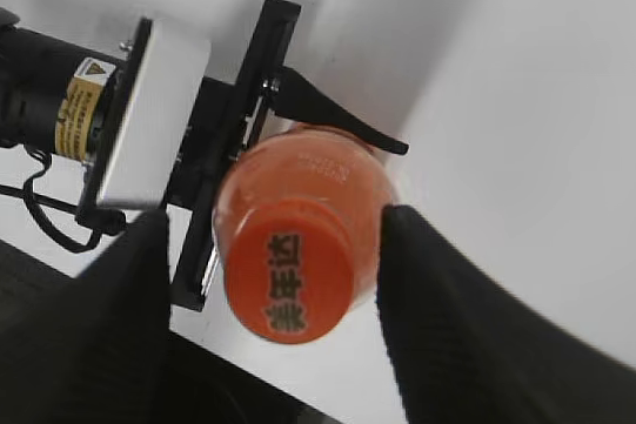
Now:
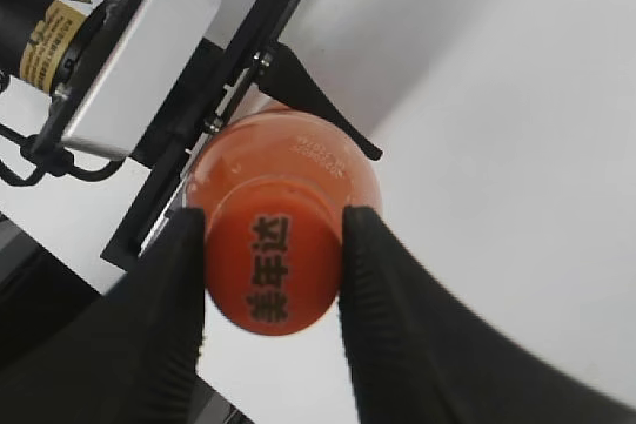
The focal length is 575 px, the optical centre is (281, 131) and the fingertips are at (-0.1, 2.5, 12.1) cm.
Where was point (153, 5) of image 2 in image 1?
[149, 66]
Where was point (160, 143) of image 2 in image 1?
[193, 185]
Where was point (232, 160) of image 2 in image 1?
[246, 188]
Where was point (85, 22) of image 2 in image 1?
[103, 91]
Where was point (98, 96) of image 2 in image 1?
[119, 158]
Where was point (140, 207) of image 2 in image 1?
[191, 247]
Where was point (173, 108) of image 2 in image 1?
[195, 150]
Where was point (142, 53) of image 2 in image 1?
[150, 109]
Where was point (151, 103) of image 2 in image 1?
[168, 152]
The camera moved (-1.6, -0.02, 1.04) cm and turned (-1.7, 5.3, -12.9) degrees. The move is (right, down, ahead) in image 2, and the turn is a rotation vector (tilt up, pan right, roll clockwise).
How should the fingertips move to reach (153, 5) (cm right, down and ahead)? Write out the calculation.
Match in image 1: (149, 66)
Lens distortion: small
Without the rotation = (149, 66) rotated by (1.7, -5.3, 12.9) degrees = (112, 12)
Parallax in x = 112 - 153 = -41 px
Pixels from centre = 112 - 281 = -169 px
Depth = (focal length * move right - pixels from centre * move ahead) / parallax = (575 * (-1.6) - (-169) * 1.04) / (-41) = (-920 - (-175.76)) / (-41) = -744.24 / (-41) = 18.2 cm
Right of the camera = (x - centre x) * depth / focal length = (153 - 281) * 18.2 / 575 = -4.1 cm
Down from the camera = (y - centre y) * depth / focal length = (5 - 131) * 18.2 / 575 = -4.0 cm
From the fingertips = (right, down, depth) - fingertips = (-4.1, -4.0, 18.2) - (-0.1, 2.5, 12.1) = (-4.0, -6.5, 6.1) cm
Between the fingers? no
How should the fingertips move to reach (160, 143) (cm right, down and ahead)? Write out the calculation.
Match in image 1: (193, 185)
Lens distortion: small
Without the rotation = (193, 185) rotated by (1.7, -5.3, 12.9) degrees = (130, 141)
Parallax in x = 130 - 160 = -30 px
Pixels from centre = 130 - 281 = -151 px
Depth = (focal length * move right - pixels from centre * move ahead) / parallax = (575 * (-1.6) - (-151) * 1.04) / (-30) = (-920 - (-157.04)) / (-30) = -762.96 / (-30) = 25.4 cm
Right of the camera = (x - centre x) * depth / focal length = (160 - 281) * 25.4 / 575 = -5.3 cm
Down from the camera = (y - centre y) * depth / focal length = (143 - 131) * 25.4 / 575 = 0.5 cm
From the fingertips = (right, down, depth) - fingertips = (-5.3, 0.5, 25.4) - (-0.1, 2.5, 12.1) = (-5.2, -2.0, 13.3) cm
Between the fingers? no
